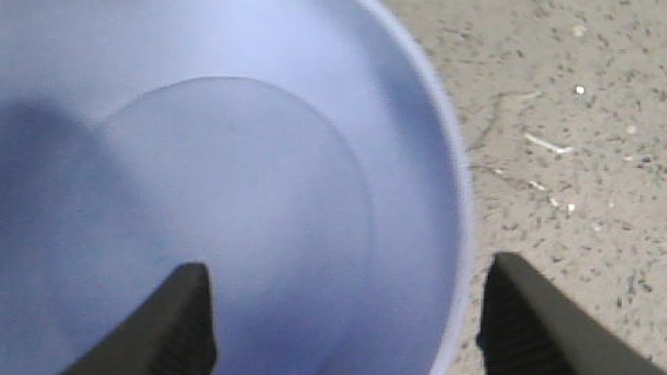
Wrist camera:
[request] is the pale blue bowl @ (x=165, y=193) more right than the gripper fingers
Return a boolean.
[reply] False
[request] how much further does the gripper need to advance to be level with the pale blue bowl @ (x=165, y=193)
Report lengths in centimetres.
[reply] 10.5
